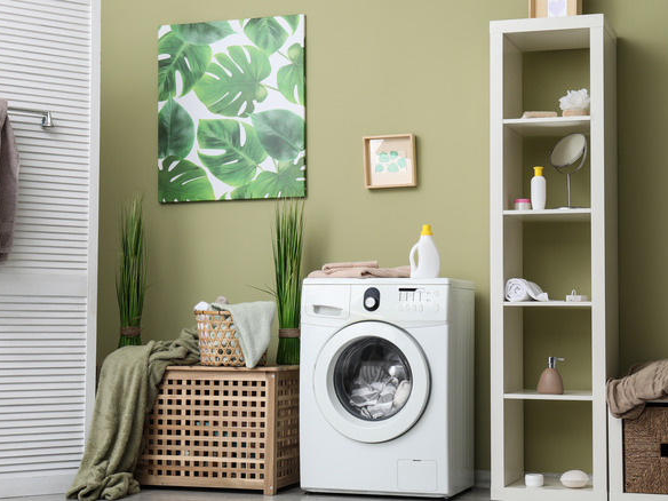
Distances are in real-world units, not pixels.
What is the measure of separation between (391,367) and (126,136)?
190cm

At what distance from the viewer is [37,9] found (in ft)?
13.5

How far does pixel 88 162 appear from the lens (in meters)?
4.13

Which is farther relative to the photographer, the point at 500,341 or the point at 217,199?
the point at 217,199

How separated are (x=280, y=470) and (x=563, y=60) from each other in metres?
2.10

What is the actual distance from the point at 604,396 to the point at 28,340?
2.28 meters

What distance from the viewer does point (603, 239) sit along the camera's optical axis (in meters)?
3.68

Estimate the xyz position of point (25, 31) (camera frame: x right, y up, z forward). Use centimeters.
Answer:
(-126, 90, 408)

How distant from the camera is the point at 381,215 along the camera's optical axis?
14.5ft

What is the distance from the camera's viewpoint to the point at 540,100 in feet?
13.8

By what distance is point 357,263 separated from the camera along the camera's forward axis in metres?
4.00

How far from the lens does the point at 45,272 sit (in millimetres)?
4028

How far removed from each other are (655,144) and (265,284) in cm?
185

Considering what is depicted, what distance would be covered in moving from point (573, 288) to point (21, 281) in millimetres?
2258

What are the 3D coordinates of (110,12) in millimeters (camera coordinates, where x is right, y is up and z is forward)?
(-1117, 1193, 4965)

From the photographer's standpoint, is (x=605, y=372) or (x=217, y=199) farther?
(x=217, y=199)

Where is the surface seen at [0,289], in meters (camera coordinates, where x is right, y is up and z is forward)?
(-1.32, -0.16, 3.95)

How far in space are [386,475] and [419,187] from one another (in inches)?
51.4

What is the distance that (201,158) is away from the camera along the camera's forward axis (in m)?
4.70

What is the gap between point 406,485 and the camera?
12.3ft

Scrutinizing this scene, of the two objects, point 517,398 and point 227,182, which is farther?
point 227,182
